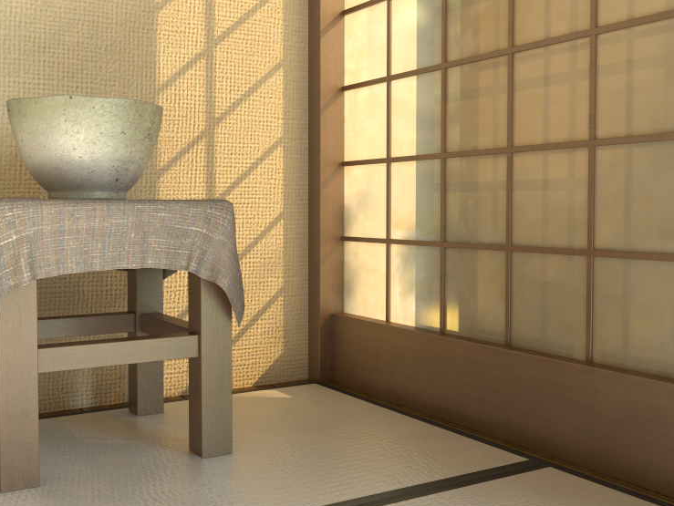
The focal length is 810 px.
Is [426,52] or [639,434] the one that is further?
[426,52]

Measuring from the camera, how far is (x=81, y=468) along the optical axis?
1768mm

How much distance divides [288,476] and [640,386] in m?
0.76

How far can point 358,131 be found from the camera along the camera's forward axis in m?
2.63

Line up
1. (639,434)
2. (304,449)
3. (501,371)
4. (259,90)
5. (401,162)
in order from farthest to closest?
(259,90), (401,162), (501,371), (304,449), (639,434)

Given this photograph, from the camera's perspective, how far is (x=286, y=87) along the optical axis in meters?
2.66

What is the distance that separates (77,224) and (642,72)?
4.05 feet

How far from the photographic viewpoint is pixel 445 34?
2257 millimetres

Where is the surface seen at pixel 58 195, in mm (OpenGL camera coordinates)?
(-642, 132, -1839)

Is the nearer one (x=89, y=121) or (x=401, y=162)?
(x=89, y=121)

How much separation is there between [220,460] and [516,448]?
719 millimetres

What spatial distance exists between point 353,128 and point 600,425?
4.17ft

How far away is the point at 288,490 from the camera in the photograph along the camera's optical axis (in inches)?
64.7

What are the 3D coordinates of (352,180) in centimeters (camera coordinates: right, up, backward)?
(5, 24, -267)

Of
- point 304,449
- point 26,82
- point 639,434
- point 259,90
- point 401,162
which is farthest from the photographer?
point 259,90

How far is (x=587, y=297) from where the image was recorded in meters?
1.88

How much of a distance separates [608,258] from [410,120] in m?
0.80

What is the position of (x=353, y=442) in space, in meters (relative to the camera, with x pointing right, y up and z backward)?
(0.04, -0.46, -1.99)

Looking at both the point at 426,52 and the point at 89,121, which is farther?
the point at 426,52

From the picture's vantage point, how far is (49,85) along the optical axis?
224cm

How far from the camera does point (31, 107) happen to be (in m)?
1.75

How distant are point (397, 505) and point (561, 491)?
1.14 ft

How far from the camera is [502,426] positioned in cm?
206
